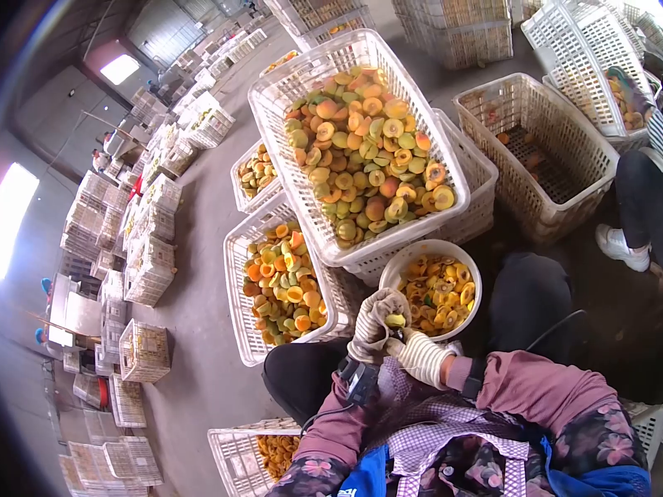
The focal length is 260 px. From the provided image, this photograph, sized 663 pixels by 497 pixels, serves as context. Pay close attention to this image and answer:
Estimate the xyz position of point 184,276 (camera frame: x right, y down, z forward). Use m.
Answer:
(-1.051, 0.191, 1.578)

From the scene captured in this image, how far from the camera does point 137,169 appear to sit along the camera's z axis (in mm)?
4007

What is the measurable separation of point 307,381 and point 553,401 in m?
0.42

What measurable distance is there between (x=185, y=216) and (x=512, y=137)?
7.441ft

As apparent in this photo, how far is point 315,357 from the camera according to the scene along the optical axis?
48.5 cm

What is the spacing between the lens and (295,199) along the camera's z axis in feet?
1.84

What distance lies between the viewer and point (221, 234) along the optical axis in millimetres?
1439

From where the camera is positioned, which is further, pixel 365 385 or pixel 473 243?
pixel 473 243

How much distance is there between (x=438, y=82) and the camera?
1177mm

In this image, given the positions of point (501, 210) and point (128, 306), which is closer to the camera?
point (501, 210)

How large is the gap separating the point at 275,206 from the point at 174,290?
128.5 centimetres

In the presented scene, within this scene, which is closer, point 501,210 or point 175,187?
point 501,210

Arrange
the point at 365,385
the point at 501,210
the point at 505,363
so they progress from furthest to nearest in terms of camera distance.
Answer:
the point at 501,210 → the point at 365,385 → the point at 505,363

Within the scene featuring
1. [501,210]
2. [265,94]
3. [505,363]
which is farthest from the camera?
[501,210]

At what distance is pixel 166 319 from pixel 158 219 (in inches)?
33.81

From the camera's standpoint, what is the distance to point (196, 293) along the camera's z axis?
1.40 m

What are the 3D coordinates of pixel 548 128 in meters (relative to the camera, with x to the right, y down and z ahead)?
(0.768, -0.454, 0.593)

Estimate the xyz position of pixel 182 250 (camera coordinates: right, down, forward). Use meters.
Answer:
(-1.134, 0.007, 1.694)

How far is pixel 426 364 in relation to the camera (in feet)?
1.05

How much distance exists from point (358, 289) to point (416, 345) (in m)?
0.54

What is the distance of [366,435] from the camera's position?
1.204ft

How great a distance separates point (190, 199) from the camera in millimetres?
1968

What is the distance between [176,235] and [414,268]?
78.40 inches
